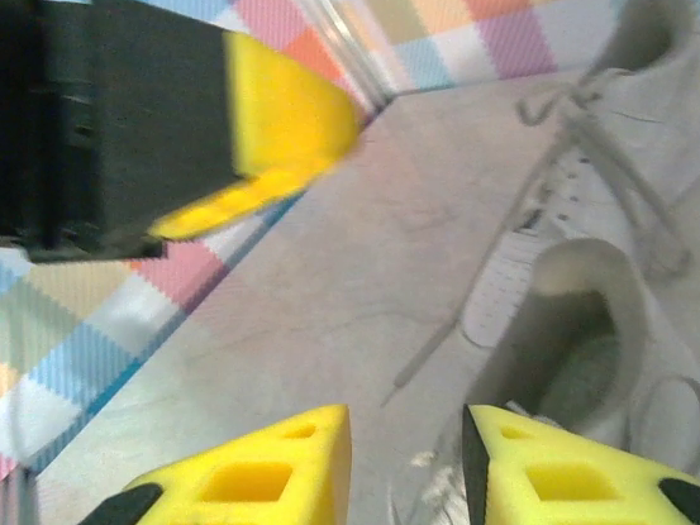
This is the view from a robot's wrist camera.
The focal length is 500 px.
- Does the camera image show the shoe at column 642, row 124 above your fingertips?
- yes
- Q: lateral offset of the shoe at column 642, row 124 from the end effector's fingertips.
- 0.143 metres right
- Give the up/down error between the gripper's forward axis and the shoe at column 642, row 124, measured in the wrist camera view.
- 0.006 metres up
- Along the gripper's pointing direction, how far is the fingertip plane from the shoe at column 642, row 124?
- 0.230 metres
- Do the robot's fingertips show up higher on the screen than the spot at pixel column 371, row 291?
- no
